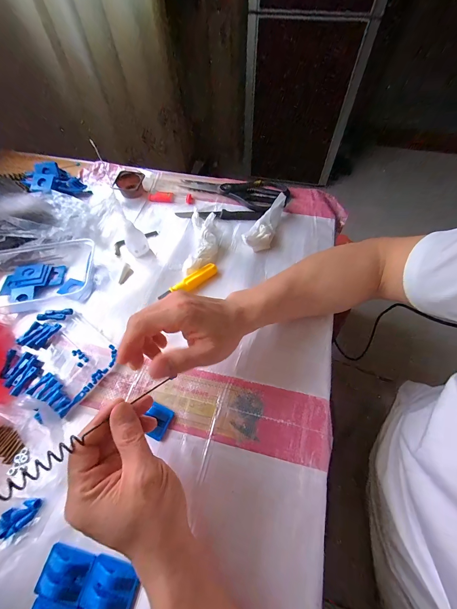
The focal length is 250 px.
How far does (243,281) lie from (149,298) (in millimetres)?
149

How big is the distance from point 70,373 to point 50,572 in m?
0.19

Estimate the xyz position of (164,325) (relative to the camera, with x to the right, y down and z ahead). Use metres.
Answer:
(-0.058, 0.019, 0.226)

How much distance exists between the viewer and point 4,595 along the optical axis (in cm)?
22.7

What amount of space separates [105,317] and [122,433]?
0.696ft

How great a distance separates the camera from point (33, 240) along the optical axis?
401 mm

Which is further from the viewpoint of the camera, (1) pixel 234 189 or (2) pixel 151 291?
(1) pixel 234 189

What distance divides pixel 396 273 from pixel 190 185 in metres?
0.41

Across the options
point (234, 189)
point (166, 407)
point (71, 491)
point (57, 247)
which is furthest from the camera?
point (234, 189)

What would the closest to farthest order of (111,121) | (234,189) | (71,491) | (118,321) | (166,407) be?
(71,491)
(166,407)
(118,321)
(234,189)
(111,121)

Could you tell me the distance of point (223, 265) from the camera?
412mm

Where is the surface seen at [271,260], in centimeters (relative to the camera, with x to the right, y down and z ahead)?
(7.1, -7.4, 41.9)

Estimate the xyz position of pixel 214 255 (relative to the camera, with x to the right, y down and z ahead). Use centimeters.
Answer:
(-2.3, -8.0, 41.4)

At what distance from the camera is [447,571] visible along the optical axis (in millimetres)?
225

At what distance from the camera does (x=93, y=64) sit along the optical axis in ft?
2.54

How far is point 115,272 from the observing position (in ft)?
1.36

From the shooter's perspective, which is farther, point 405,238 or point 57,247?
point 57,247

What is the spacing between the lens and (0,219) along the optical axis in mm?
371

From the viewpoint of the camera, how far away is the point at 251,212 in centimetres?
47.0

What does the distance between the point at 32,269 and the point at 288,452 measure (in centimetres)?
45.6

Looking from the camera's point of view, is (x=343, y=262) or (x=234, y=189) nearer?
(x=343, y=262)

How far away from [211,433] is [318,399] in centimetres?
13.2

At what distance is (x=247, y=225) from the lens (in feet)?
1.49
